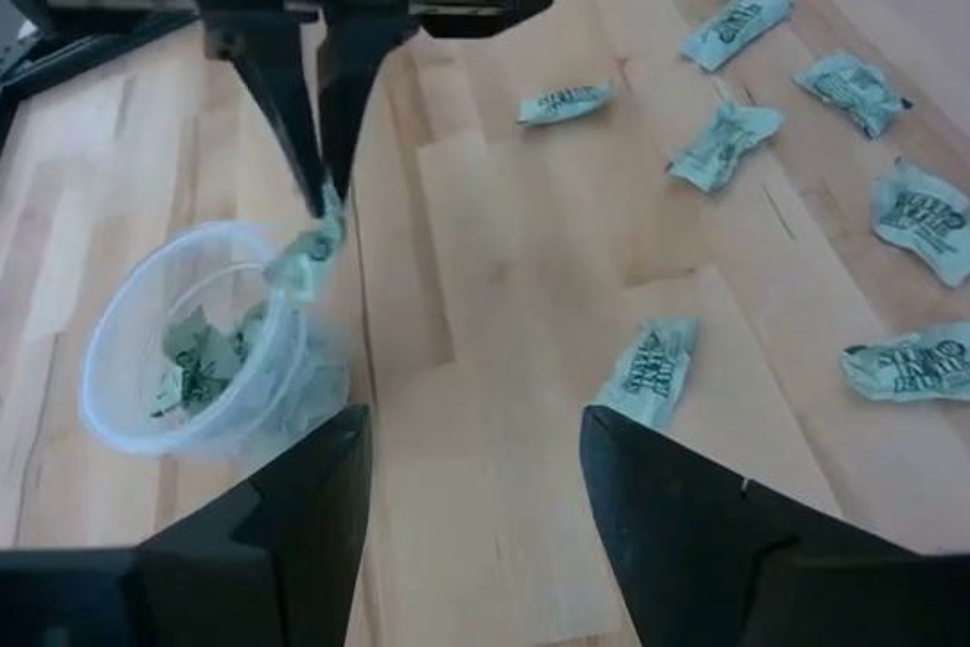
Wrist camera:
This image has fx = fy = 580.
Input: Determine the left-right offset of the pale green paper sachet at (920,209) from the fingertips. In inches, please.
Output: 7.8 in right
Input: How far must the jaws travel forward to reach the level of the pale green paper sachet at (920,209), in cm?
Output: 15.0 cm
